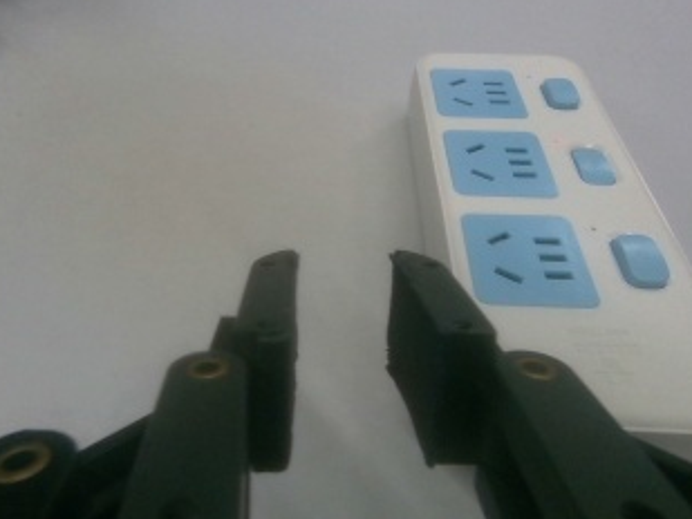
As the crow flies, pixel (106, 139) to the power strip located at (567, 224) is 18.9 centimetres.
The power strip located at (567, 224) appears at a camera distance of 15.7 centimetres.
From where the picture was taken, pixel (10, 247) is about 17.1 centimetres away.
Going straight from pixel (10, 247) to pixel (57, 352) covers 5.3 centimetres.
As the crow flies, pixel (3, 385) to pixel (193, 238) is 7.8 centimetres.
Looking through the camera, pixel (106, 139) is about 20.9 centimetres away.
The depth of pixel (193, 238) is 18.0 centimetres.
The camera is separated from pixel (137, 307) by 16.0 centimetres.
